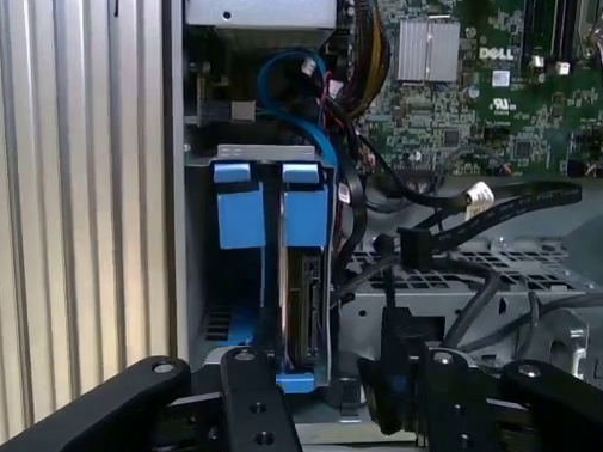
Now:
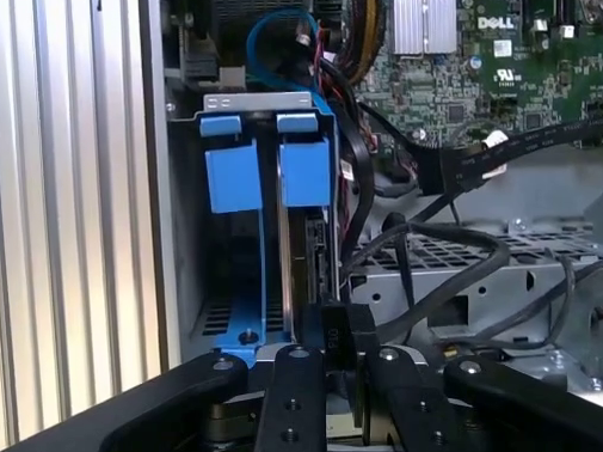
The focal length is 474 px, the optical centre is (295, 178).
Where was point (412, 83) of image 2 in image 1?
[412, 107]
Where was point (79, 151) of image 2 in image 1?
[94, 153]
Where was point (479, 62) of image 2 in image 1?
[477, 91]
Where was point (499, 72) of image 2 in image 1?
[495, 101]
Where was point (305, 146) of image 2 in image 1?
[306, 194]
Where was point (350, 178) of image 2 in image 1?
[346, 201]
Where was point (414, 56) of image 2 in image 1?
[416, 83]
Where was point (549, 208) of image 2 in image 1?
[531, 230]
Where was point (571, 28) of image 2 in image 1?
[566, 65]
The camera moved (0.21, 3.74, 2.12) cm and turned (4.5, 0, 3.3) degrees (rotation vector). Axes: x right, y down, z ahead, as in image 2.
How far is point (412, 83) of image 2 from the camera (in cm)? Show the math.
In image 1: (412, 107)
Lens distortion: small
With the camera's turn undone = (412, 107) rotated by (-4.5, 0, -3.3) degrees = (408, 138)
Parallax in y = 138 - 83 = 55 px
Pixels from centre = 138 - 178 = -40 px
Depth = (focal length * move down - pixels from centre * move ahead) / parallax = (474 * 3.74 - (-40) * 2.12) / 55 = (1772.76 - (-84.8)) / 55 = 1857.56 / 55 = 33.8 cm
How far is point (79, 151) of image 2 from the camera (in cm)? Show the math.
In image 1: (94, 153)
Lens distortion: small
With the camera's turn undone = (94, 153) rotated by (-4.5, 0, -3.3) degrees = (94, 202)
Parallax in y = 202 - 151 = 51 px
Pixels from centre = 202 - 178 = 24 px
Depth = (focal length * move down - pixels from centre * move ahead) / parallax = (474 * 3.74 - 24 * 2.12) / 51 = (1772.76 - 50.88) / 51 = 1721.88 / 51 = 33.8 cm
